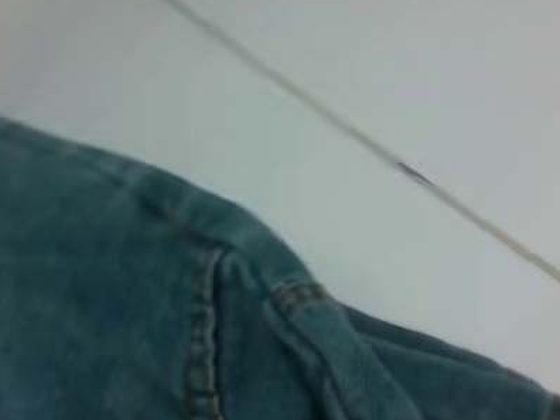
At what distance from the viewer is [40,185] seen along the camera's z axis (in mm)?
305

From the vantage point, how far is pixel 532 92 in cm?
40.9

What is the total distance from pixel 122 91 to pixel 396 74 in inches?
4.98

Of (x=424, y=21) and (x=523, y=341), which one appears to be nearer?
(x=523, y=341)

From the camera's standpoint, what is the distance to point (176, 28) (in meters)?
0.376

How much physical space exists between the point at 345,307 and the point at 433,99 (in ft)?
0.415

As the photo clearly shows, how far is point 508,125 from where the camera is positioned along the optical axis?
1.288 feet

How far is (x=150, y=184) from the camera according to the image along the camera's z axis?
30.9 cm

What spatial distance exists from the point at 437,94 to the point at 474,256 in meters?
0.087

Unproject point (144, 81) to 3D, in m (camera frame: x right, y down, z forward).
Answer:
(-0.056, -0.053, 0.354)

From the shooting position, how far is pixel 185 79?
1.182ft

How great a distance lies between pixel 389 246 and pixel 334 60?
0.100 meters

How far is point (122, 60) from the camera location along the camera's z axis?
35.7 cm

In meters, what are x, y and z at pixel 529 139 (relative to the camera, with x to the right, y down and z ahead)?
(0.110, -0.031, 0.390)

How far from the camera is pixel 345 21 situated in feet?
1.335

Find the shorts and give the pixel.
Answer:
(44,372)
